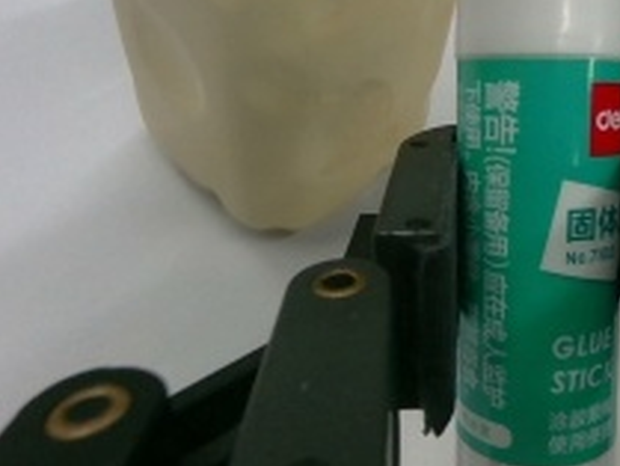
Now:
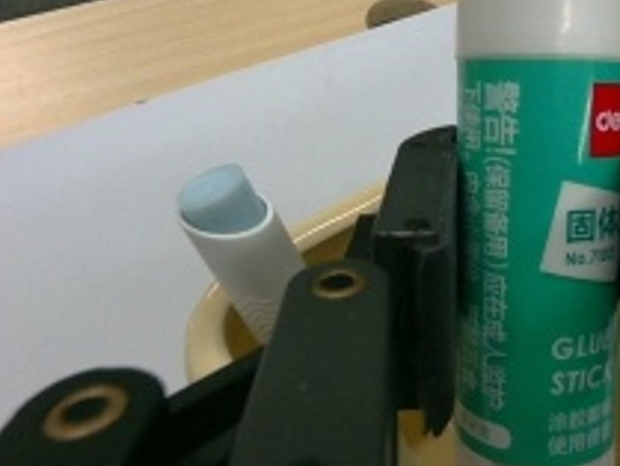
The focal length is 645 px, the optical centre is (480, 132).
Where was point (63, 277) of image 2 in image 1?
out of view
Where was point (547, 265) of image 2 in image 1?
moved
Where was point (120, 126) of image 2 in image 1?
out of view
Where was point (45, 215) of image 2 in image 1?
out of view
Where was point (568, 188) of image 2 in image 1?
moved
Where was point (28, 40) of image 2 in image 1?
out of view
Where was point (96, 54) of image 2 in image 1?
out of view
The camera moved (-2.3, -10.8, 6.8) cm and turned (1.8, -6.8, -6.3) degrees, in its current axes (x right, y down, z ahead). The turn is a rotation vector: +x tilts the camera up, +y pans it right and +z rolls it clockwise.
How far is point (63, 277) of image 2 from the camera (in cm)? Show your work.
Same point in image 1: out of view, so can't triangulate
Estimated depth ≈ 21.3 cm
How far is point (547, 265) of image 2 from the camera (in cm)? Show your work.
Same point in image 1: it moved, so can't triangulate
Estimated depth ≈ 8.5 cm
